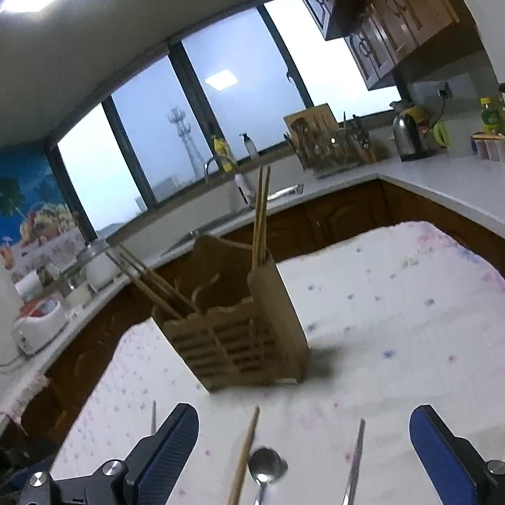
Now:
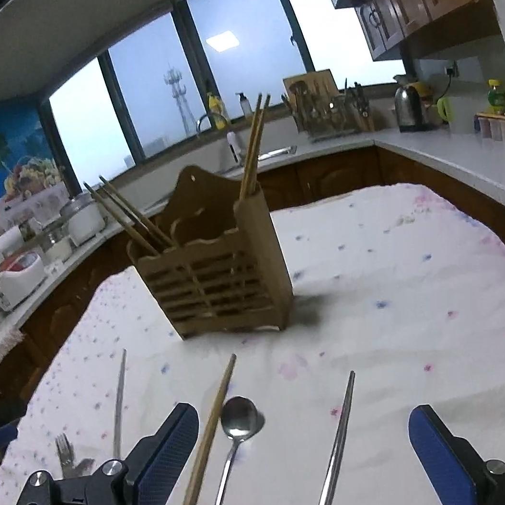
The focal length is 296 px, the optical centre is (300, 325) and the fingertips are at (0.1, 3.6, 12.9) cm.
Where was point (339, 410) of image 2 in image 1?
[352, 454]
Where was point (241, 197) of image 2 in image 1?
[253, 267]
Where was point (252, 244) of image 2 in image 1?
[267, 311]
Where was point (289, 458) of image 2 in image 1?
[310, 497]
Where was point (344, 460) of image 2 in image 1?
[357, 495]
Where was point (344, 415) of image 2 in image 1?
[356, 459]
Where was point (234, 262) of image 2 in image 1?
[251, 327]
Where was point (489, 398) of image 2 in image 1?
[485, 437]
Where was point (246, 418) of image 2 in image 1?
[271, 465]
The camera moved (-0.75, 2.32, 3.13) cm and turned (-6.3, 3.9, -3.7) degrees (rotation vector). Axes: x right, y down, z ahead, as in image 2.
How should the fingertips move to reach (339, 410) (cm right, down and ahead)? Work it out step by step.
Match in image 1: (352, 454)
Lens distortion: too large to triangulate
Estimated depth ≈ 21.6 cm
Right of the camera ≈ 2.9 cm
Down from the camera ≈ 6.4 cm
From the fingertips = (right, down, depth) − fingertips = (2.9, 6.4, 21.6) − (0.1, 3.6, 12.9) = (2.8, 2.8, 8.7) cm
Would closing now pinch that exact spot? no
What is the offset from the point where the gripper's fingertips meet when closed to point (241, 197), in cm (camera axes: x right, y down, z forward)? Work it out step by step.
Match in image 1: (253, 267)
Lens distortion: too large to triangulate
Estimated depth ≈ 26.4 cm
Right of the camera ≈ -5.7 cm
Down from the camera ≈ -12.5 cm
From the fingertips = (right, down, depth) − fingertips = (-5.7, -12.5, 26.4) − (0.1, 3.6, 12.9) = (-5.8, -16.1, 13.5) cm
Would closing now pinch that exact spot? no
